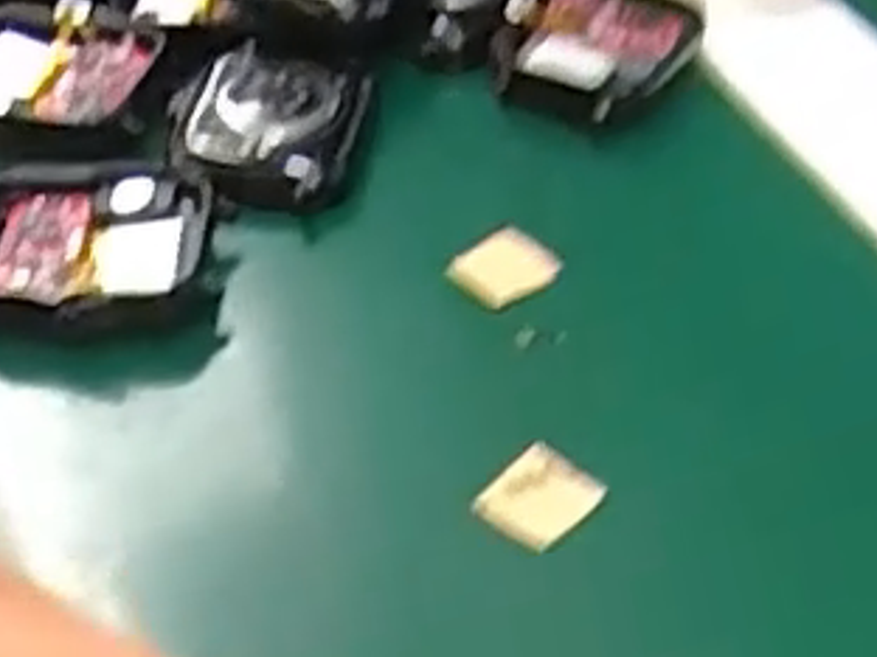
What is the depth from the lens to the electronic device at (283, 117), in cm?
32.3
